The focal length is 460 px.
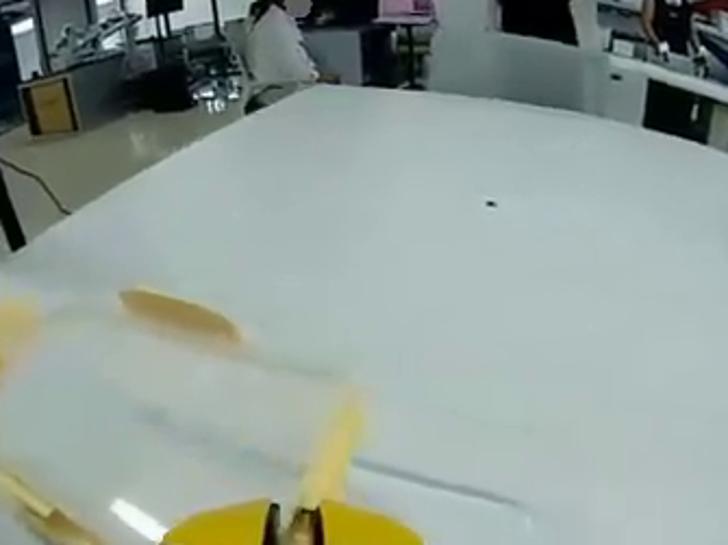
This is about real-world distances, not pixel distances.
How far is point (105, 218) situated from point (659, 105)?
10.310ft

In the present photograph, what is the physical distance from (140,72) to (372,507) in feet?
15.890

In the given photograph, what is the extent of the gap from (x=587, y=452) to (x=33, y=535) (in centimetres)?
31.6

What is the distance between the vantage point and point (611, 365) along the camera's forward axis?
0.289 meters

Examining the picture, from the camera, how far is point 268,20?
199.4cm

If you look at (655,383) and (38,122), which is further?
(38,122)

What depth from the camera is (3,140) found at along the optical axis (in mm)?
3957

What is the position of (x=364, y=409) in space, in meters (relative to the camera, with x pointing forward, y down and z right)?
(0.263, 0.081, 0.001)

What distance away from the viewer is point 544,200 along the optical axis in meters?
0.515

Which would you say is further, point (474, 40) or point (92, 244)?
point (474, 40)

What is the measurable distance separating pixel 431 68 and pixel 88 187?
2.232 meters

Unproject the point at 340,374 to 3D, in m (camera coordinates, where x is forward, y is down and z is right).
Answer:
(0.289, 0.066, -0.014)

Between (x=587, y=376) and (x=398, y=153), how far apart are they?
0.450 meters

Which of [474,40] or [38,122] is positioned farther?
[38,122]

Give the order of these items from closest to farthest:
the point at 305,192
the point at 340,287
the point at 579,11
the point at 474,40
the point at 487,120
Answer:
the point at 340,287 → the point at 305,192 → the point at 487,120 → the point at 474,40 → the point at 579,11

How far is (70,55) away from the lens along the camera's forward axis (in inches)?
141.57

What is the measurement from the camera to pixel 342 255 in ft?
1.351

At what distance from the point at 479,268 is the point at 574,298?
8.9 cm

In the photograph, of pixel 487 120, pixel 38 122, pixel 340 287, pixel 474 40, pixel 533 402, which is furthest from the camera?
pixel 38 122

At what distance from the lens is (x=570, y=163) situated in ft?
2.088

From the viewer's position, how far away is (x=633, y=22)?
3.142 metres

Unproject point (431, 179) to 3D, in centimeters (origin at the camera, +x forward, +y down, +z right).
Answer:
(56.7, -11.7, 8.7)

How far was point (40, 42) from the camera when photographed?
161.64 inches
